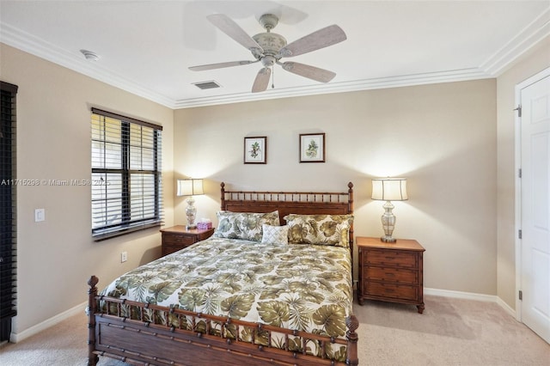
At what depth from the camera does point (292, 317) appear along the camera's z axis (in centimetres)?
163

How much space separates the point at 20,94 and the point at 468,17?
158 inches

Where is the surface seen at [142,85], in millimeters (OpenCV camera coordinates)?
(-1865, -1370, 3621)

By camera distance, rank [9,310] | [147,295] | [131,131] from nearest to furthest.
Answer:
1. [147,295]
2. [9,310]
3. [131,131]

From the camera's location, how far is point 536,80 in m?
2.46

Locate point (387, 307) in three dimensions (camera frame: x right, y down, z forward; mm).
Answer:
(1322, 1464, 3039)

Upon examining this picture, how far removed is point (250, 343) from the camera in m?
1.67

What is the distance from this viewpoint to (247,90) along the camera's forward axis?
12.8 ft

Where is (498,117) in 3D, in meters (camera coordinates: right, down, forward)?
(2.65, -0.78, 3.05)

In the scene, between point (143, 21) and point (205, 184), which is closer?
point (143, 21)

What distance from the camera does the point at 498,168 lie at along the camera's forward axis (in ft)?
10.0

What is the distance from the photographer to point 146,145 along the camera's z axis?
394cm

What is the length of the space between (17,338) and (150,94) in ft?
10.5

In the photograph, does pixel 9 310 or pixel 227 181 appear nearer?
pixel 9 310

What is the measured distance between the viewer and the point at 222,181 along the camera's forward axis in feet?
13.8

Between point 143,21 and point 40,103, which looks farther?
point 40,103

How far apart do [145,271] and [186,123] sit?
2842mm

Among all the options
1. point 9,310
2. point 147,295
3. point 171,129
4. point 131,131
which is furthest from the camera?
point 171,129

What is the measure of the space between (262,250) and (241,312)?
3.84 ft

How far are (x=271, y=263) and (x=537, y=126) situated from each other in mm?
2858

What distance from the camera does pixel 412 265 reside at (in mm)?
2922

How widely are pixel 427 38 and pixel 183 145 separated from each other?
365 centimetres

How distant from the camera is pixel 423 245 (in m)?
3.32
